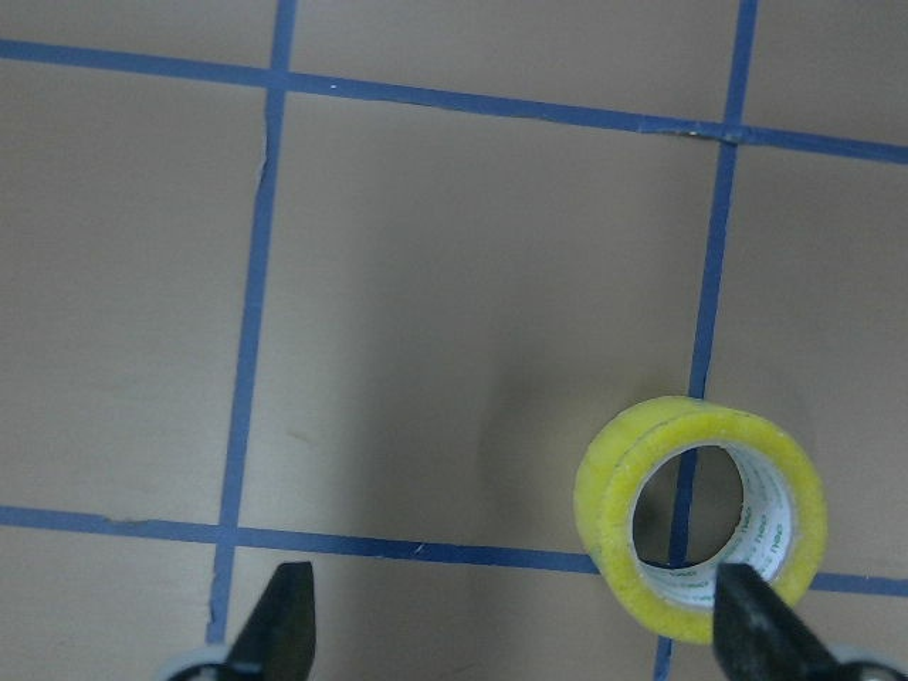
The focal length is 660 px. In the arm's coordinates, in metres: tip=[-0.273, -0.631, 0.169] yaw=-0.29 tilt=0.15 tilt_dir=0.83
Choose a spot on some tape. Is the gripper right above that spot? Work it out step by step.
Tape: at (781, 532)
Where the gripper would land: (461, 457)
Offset right in the image ~ 0.156 m
Offset up in the image ~ -0.035 m
Image right, in the arm's axes = (cos(yaw), sin(yaw)) = (cos(-0.29), sin(-0.29)) = (0.958, -0.286)
Image up, in the arm's axes = (-sin(yaw), cos(yaw)) = (0.286, 0.958)
Move = offset right * image right + offset up * image up = 0.156 * (0.958, -0.286) + (-0.035) * (0.286, 0.958) = (0.139, -0.078) m
New position = tip + move = (-0.273, -0.631) + (0.139, -0.078) = (-0.134, -0.709) m
Length of the move = sqrt(0.139**2 + (-0.078)**2) = 0.159 m
Lined up (within 0.02 m)? 0.159 >= 0.02, so no
